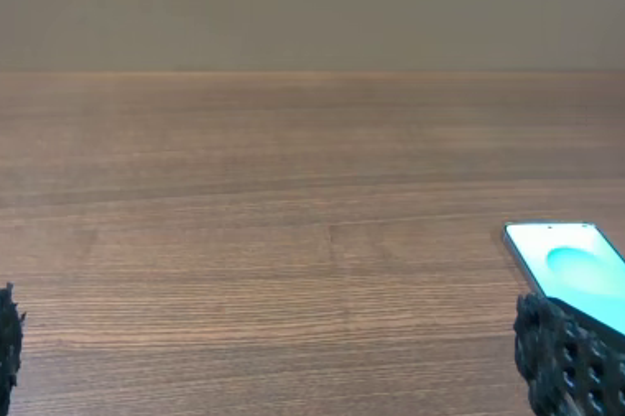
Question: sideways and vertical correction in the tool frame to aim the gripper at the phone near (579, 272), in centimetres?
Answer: 19.7 to the right / 16.2 down

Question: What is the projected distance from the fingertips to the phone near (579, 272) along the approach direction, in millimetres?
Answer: 200

